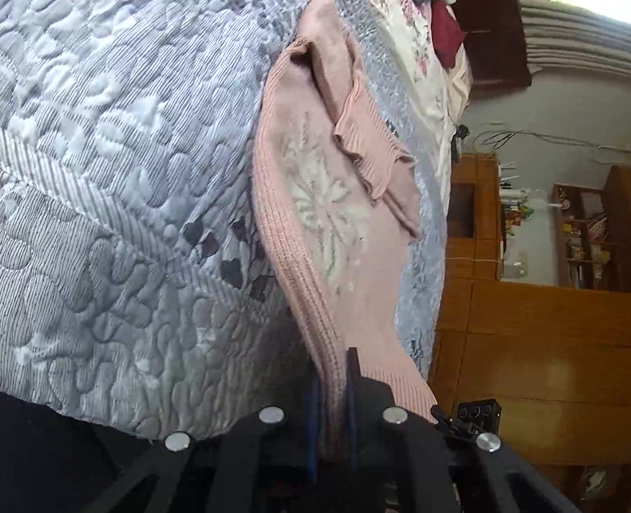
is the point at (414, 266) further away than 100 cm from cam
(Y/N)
N.
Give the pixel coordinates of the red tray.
The camera can't see the red tray from here.
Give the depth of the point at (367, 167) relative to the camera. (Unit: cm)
45.5 cm.
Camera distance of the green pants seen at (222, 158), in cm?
I'd need a view that shows the green pants, and this one doesn't.
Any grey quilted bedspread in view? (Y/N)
Y.
